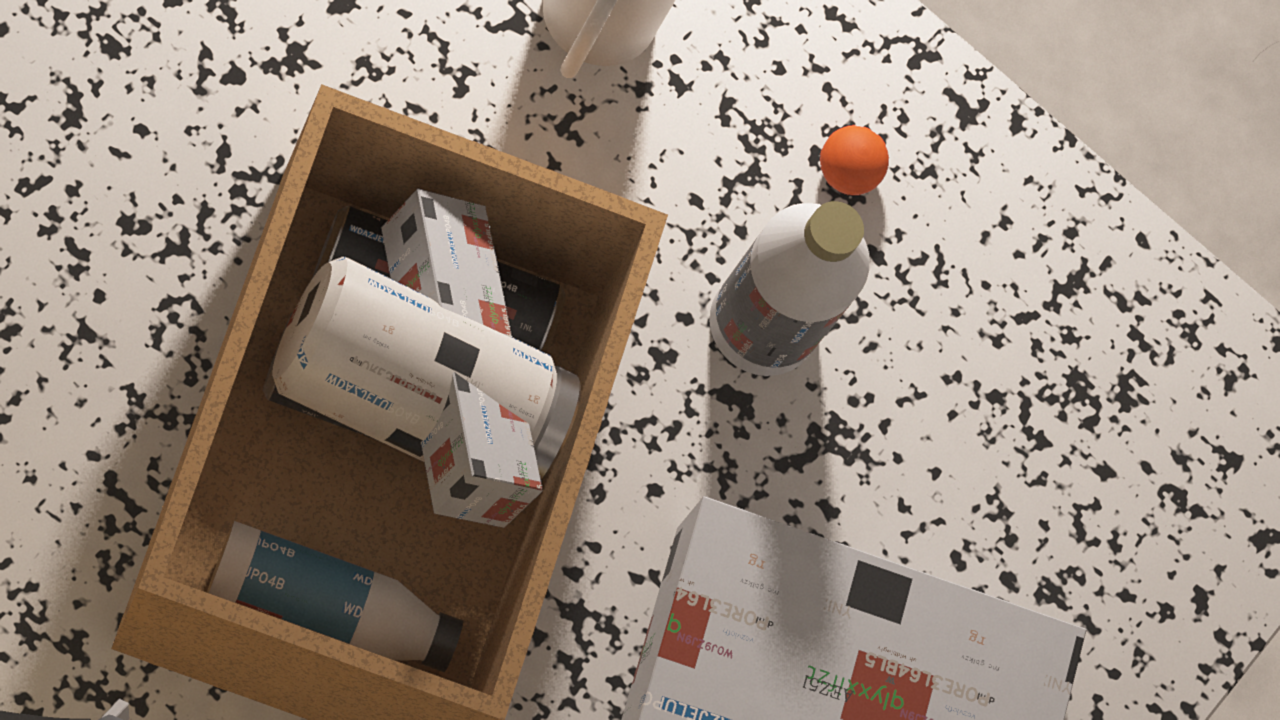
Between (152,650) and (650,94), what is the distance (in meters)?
0.45

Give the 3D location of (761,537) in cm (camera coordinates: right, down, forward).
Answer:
(6.6, 9.7, 239.7)

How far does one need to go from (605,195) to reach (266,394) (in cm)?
21.4

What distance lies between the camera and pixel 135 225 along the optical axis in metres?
2.44

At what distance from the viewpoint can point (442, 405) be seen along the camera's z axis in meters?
2.30

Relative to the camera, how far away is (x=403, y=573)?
2.41 m

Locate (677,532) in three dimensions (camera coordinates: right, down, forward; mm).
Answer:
(21, 96, 2446)

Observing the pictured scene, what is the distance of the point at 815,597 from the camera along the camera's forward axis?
2.39 m

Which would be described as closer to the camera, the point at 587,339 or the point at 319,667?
the point at 319,667

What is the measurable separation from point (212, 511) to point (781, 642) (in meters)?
0.32

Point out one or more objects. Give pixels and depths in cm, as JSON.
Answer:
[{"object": "jar", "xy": [409, 361], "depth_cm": 229.5}, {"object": "ball", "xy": [854, 160], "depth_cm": 251.1}]

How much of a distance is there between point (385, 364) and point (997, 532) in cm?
40.5

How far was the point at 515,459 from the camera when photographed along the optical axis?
2292 millimetres

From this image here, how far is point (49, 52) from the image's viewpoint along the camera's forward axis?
8.073 ft

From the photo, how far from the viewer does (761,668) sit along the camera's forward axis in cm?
237.2

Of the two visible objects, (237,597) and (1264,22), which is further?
(1264,22)

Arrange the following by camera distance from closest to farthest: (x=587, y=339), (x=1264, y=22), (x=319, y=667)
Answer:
(x=319, y=667), (x=587, y=339), (x=1264, y=22)

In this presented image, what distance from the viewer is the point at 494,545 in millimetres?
2424
